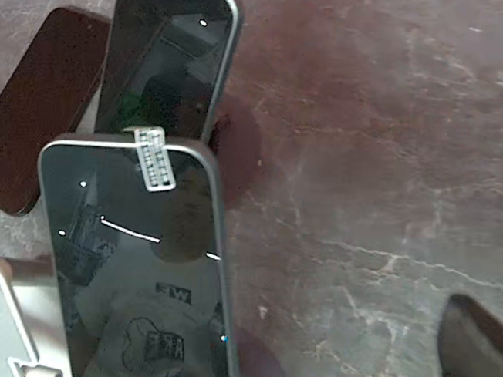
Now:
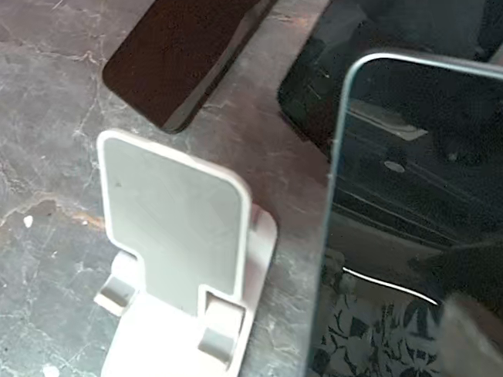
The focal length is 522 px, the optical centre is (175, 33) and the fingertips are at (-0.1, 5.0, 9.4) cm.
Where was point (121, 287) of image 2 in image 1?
out of view
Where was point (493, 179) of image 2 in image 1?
[159, 221]
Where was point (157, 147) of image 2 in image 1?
out of view
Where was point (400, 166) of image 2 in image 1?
[107, 222]
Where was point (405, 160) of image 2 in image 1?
[106, 217]
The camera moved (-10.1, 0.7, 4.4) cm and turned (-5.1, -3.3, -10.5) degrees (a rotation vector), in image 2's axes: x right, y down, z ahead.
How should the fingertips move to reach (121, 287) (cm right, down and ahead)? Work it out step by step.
In image 1: out of view, so can't triangulate
Depth by eye ~ 25.2 cm
Right of the camera ~ -2.6 cm
Down from the camera ~ 11.5 cm
Offset = (right, down, depth) - fingertips = (-2.6, 11.5, 25.2) - (-0.1, 5.0, 9.4) = (-2.5, 6.5, 15.8) cm
Between the fingers? no
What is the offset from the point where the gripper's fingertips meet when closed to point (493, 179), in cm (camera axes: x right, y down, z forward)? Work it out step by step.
In image 1: (159, 221)
Lens distortion: small
Corrected for the turn = (159, 221) rotated by (5.1, 3.3, 10.5) degrees = (160, 167)
Parallax in x = 160 - 493 = -333 px
Pixels from centre = 160 - 175 = -15 px
Depth = (focal length * move right - pixels from centre * move ahead) / parallax = (522 * (-10.1) - (-15) * 4.4) / (-333) = (-5272.2 - (-66)) / (-333) = -5206.2 / (-333) = 15.6 cm
Right of the camera ~ 9.5 cm
Down from the camera ~ 4.1 cm
Offset = (right, down, depth) - fingertips = (9.5, 4.1, 15.6) - (-0.1, 5.0, 9.4) = (9.6, -0.9, 6.2) cm
Between the fingers? no
